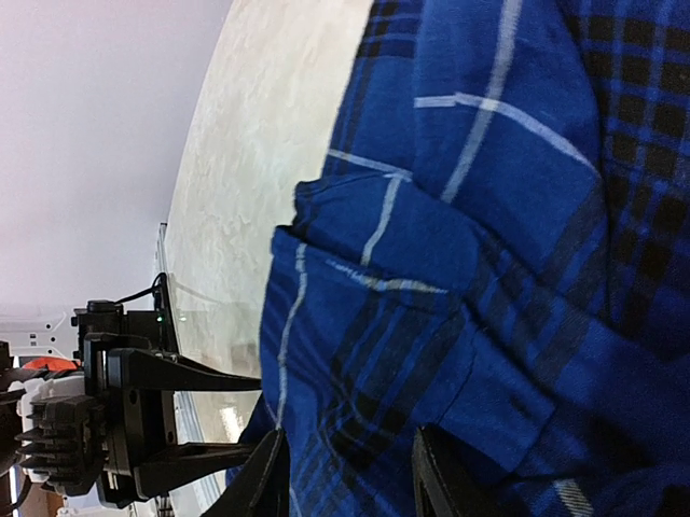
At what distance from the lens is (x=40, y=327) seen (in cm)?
36.6

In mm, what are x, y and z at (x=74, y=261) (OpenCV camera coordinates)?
(-523, 7, 575)

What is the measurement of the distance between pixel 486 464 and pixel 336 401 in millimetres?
59

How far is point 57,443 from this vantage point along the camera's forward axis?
87 mm

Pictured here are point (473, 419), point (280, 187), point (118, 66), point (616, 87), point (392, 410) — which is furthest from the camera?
point (118, 66)

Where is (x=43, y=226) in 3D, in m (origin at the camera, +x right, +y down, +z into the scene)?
(-0.539, -0.055, 0.499)

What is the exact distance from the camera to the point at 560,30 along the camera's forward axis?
0.06 metres

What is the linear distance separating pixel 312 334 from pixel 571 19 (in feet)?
0.42

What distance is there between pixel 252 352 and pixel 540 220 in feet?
0.71

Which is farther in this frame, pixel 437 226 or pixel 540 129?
pixel 437 226

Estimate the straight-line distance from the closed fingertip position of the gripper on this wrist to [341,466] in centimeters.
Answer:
2.7

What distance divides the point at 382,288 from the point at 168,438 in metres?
0.18

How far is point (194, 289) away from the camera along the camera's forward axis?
0.39 meters

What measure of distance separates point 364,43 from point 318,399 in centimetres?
14.7

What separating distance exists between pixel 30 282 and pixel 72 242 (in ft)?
0.48

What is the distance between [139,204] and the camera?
0.58 metres

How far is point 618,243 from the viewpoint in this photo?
64 millimetres

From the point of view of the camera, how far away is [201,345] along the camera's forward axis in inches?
14.30

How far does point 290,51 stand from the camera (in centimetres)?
23.0

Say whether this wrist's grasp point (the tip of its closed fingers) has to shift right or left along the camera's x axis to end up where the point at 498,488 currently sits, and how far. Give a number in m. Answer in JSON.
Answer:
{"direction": "right", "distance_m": 0.035}

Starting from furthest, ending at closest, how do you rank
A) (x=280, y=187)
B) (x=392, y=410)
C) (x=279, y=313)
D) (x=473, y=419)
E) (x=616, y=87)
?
(x=280, y=187)
(x=279, y=313)
(x=392, y=410)
(x=473, y=419)
(x=616, y=87)

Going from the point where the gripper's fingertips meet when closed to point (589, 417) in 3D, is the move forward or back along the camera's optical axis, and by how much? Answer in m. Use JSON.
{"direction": "back", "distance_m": 0.036}

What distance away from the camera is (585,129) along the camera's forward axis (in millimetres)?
66

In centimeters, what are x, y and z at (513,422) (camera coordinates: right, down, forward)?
(3.8, 3.7, 7.2)

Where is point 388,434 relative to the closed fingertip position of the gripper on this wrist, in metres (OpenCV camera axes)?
(0.011, 0.000, 0.007)

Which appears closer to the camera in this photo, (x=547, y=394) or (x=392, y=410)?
(x=547, y=394)
